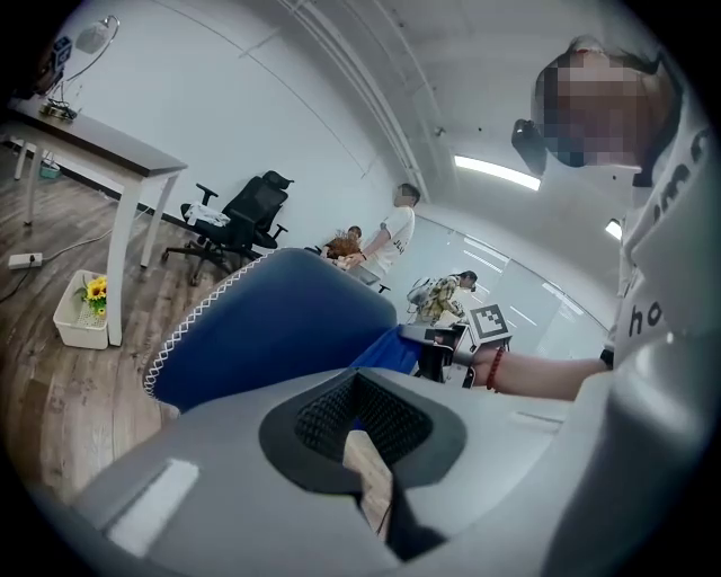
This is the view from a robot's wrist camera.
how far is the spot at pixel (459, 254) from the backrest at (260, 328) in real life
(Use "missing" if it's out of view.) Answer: Approximately 3.43 meters.
